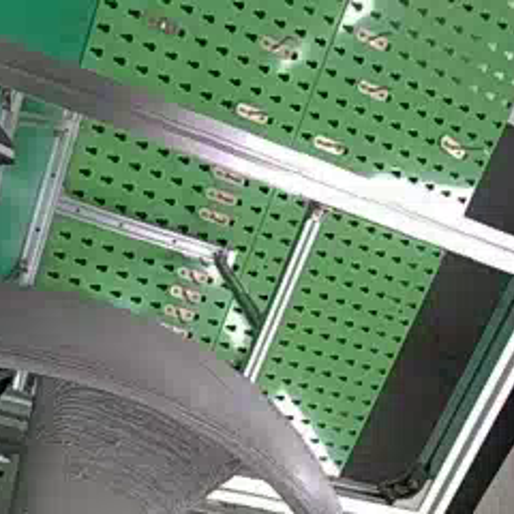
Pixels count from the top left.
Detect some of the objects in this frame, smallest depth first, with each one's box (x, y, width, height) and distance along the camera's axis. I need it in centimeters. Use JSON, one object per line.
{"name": "aluminum frame", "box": [244, 206, 82, 175], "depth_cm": 64.6}
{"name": "aluminum frame", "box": [19, 111, 62, 174], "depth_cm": 99.4}
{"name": "aluminum frame", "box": [56, 197, 167, 66], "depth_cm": 100.9}
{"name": "green perforated panel", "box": [36, 216, 195, 131], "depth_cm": 108.6}

